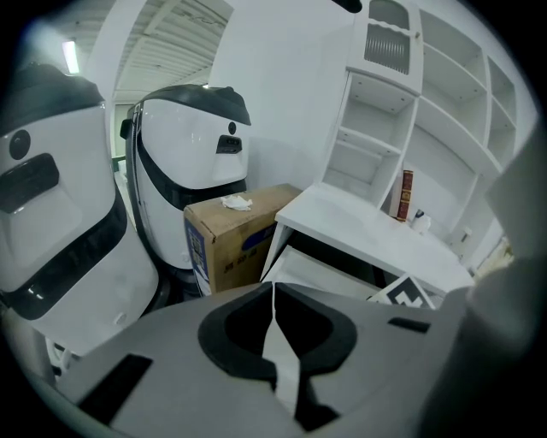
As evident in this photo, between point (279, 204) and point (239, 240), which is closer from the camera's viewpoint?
point (239, 240)

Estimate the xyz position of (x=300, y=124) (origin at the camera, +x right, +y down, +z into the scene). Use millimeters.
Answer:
(163, -556, 657)

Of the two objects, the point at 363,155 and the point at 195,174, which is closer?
the point at 195,174

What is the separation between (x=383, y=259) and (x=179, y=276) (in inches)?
34.44

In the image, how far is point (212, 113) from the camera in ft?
1.185

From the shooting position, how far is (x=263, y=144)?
804mm

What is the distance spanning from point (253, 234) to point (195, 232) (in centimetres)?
16.7

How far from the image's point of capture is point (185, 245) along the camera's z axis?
19.91 inches

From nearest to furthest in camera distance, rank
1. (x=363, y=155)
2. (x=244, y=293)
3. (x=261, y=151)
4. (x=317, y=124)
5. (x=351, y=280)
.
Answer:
(x=244, y=293), (x=351, y=280), (x=363, y=155), (x=317, y=124), (x=261, y=151)

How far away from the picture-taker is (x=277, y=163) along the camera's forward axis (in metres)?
0.813

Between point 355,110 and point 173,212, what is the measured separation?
0.985m

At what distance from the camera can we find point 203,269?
369 mm

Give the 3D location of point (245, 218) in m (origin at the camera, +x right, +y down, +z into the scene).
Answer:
(-0.074, 0.000, 0.348)

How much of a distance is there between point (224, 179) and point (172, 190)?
232 millimetres

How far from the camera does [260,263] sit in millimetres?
556

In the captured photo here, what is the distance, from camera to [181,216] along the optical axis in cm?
44.2

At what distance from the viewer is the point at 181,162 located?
37.5 centimetres

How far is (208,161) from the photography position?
0.446m

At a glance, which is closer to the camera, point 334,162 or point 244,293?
point 244,293

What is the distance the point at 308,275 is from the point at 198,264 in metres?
0.350

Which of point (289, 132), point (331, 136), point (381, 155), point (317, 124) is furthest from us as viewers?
point (289, 132)

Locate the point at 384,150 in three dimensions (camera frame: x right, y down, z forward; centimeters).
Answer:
(45.4, -27.9, 39.3)

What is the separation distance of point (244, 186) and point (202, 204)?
45.6cm
